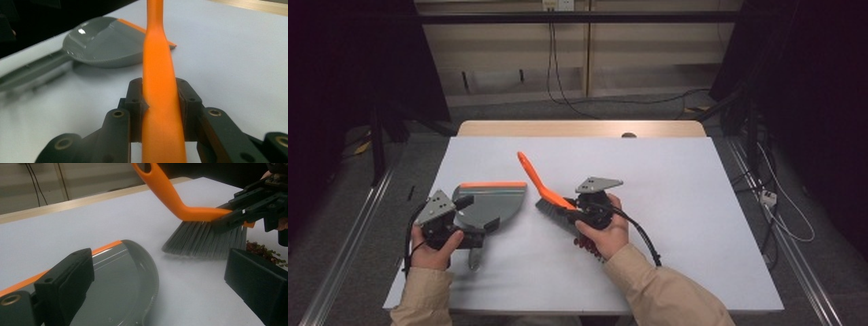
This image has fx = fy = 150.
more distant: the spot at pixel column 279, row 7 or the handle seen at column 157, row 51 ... The spot at pixel column 279, row 7.
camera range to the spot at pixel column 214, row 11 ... 30.0 cm.
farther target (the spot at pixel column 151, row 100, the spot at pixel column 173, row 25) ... The spot at pixel column 173, row 25.
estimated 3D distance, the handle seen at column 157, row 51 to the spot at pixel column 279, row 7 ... 36.3 cm.
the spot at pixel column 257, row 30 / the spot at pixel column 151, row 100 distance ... 25.2 cm.
